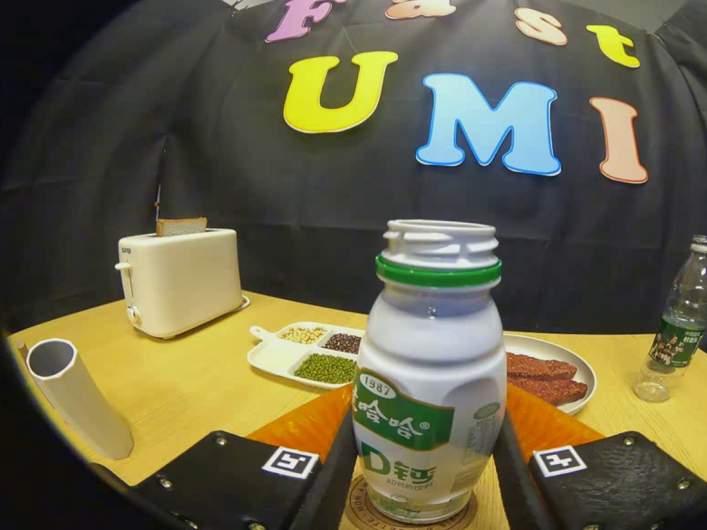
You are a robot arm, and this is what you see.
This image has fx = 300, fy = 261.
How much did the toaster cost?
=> Can't tell from the photo.
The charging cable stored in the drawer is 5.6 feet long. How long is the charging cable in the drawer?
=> The charging cable is 5.6 feet long.
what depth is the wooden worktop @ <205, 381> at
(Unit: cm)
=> 28.1
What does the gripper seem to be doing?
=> Grasping a white bottle
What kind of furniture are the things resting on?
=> Table
